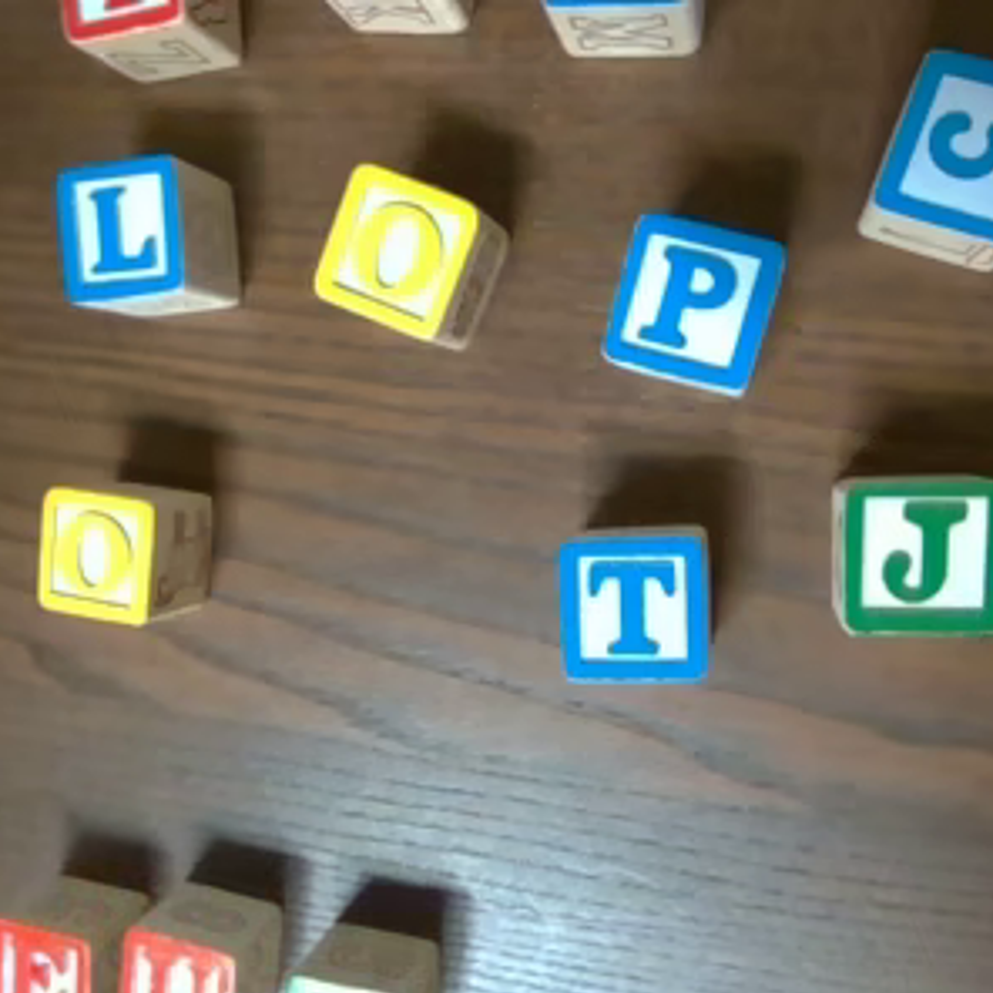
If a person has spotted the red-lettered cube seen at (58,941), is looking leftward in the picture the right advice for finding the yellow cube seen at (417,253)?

No.

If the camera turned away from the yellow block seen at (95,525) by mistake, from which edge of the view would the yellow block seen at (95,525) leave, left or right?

Left.

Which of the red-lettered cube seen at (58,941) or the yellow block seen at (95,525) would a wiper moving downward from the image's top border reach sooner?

The yellow block.

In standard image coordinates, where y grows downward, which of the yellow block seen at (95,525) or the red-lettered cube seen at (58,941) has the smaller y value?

The yellow block.

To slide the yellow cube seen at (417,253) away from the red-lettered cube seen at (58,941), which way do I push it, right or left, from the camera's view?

Right.

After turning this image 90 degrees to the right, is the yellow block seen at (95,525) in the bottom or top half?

Top.

